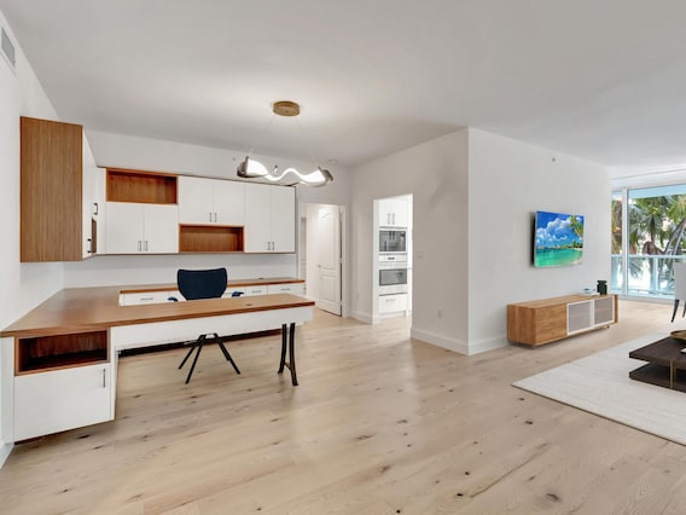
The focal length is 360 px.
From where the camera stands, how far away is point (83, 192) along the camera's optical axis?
2.81 m

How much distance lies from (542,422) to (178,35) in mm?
3716

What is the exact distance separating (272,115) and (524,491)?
12.6ft

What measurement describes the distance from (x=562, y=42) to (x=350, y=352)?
355 centimetres

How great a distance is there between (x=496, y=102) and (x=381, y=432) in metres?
3.14

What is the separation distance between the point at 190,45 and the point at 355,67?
1201mm

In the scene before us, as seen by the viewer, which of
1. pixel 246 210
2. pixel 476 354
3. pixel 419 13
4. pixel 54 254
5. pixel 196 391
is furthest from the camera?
pixel 246 210

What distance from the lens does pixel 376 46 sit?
2.54 m

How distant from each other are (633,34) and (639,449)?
269 cm

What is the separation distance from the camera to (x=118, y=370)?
3.83 metres

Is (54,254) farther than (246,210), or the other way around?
(246,210)

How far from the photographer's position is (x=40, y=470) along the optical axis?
2.14 m

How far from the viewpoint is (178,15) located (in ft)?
7.48

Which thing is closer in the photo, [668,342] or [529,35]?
[529,35]

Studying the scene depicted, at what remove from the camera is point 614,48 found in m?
2.51

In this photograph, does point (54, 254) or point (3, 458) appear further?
point (54, 254)

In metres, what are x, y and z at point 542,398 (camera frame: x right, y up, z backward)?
(1.68, -1.18, -2.96)

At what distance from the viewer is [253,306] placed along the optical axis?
303 centimetres

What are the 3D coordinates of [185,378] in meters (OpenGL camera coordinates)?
(-1.52, -1.18, -3.57)

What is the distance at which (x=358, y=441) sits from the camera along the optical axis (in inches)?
92.8

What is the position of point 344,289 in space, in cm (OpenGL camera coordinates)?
(4, -57, -646)

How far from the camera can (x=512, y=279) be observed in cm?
469

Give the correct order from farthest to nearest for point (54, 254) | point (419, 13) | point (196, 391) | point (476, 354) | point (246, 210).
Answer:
point (246, 210)
point (476, 354)
point (196, 391)
point (54, 254)
point (419, 13)
